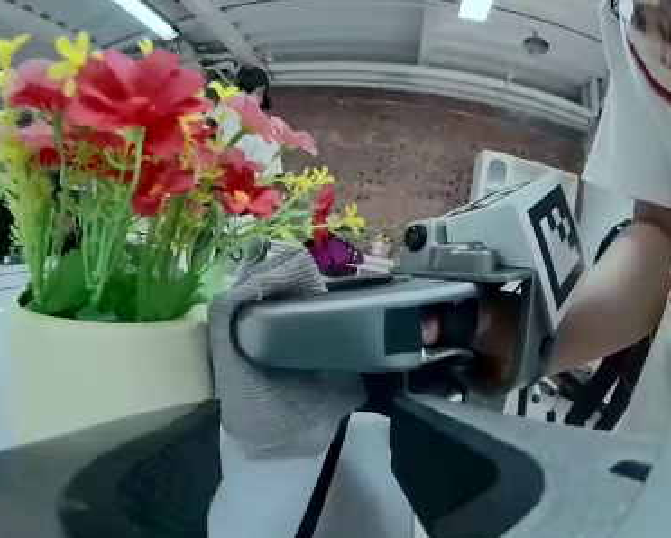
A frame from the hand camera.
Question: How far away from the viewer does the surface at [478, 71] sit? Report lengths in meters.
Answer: 2.490 m

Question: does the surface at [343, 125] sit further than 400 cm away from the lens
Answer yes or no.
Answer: no

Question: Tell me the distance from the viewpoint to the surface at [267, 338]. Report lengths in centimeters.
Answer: 10.6 cm

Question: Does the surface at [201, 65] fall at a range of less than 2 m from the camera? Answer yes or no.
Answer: no

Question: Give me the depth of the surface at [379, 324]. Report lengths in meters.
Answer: 0.106 m

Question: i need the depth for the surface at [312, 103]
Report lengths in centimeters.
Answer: 289.4 cm

